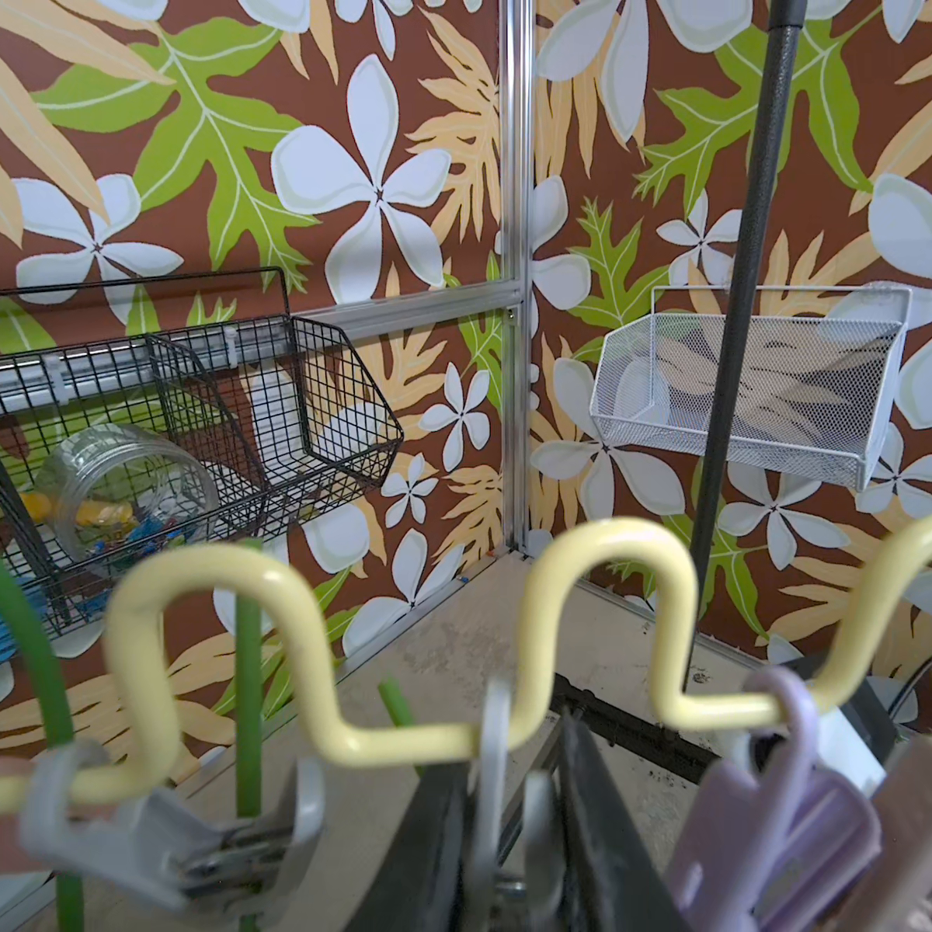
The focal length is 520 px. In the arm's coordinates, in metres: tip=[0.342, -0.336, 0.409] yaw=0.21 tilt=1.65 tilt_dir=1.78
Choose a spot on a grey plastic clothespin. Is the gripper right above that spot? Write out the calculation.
Grey plastic clothespin: at (494, 750)
Where the gripper would land: (520, 753)
Offset right in the picture: about -0.004 m
Offset up in the picture: about -0.009 m
Picture right, in the arm's axes = (cos(yaw), sin(yaw)) = (cos(0.21), sin(0.21)) = (0.978, 0.208)
Picture up, in the arm's axes = (-sin(yaw), cos(yaw)) = (-0.208, 0.978)
Move = offset right * picture right + offset up * picture up = -0.004 * (0.978, 0.208) + (-0.009) * (-0.208, 0.978) = (-0.002, -0.010) m
Target = tip + move = (0.342, -0.336) + (-0.002, -0.010) = (0.340, -0.346) m
Distance to move = sqrt((-0.002)^2 + (-0.010)^2) = 0.010 m
Lined up (within 0.02 m)? 0.010 < 0.02, so yes
